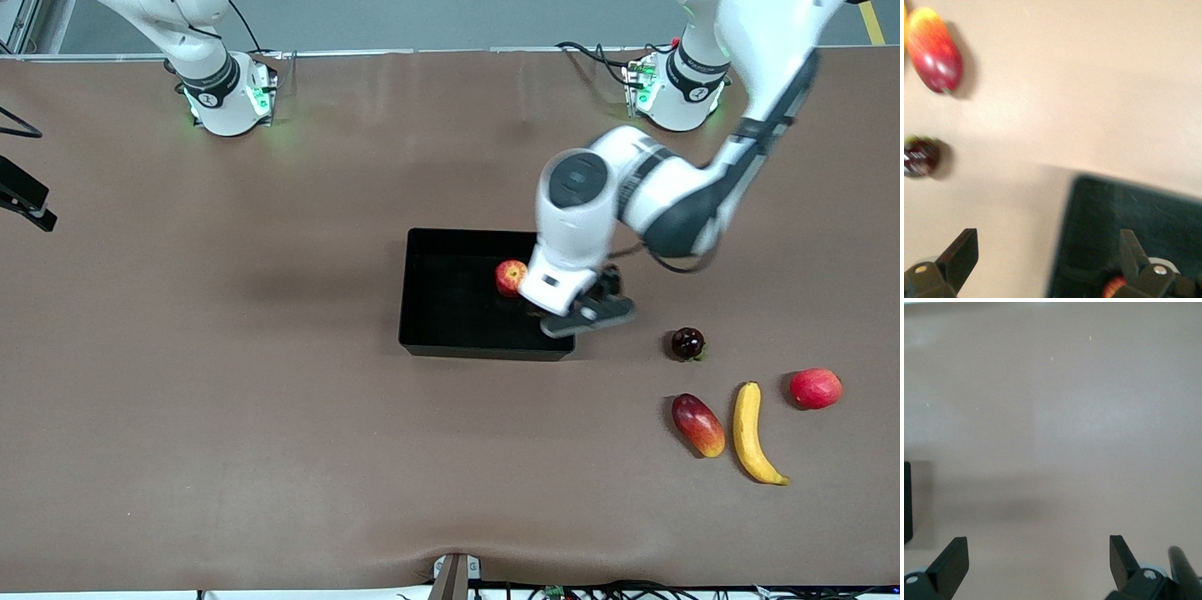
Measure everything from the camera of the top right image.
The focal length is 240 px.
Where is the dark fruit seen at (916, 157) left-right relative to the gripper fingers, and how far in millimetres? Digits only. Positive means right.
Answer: -196
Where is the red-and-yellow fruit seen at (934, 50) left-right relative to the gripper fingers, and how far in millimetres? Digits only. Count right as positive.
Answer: -162
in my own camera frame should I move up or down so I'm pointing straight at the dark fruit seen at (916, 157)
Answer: up
